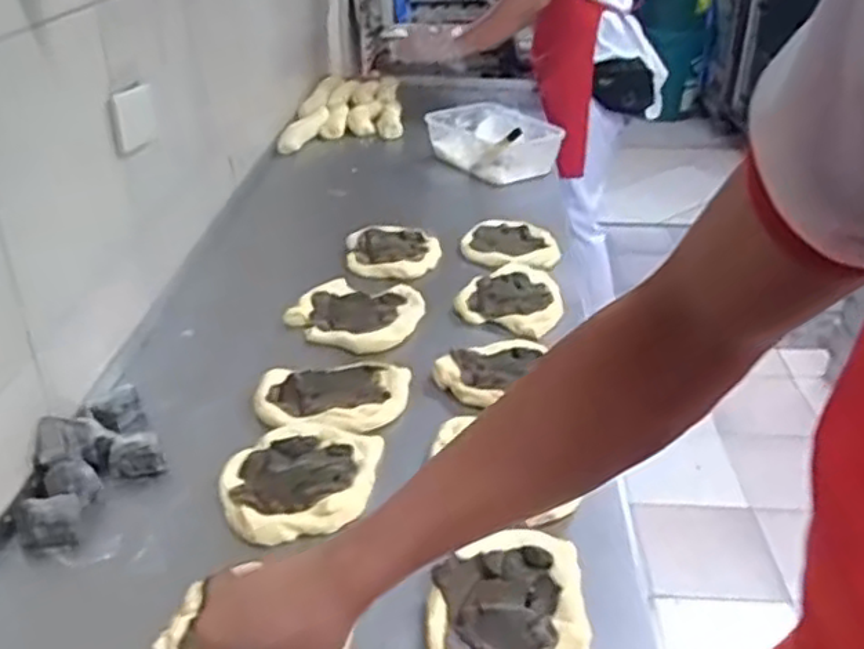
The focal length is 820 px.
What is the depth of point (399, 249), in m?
1.300
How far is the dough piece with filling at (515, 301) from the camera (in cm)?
120.0
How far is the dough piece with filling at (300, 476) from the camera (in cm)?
85.6
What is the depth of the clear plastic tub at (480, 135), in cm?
172.3
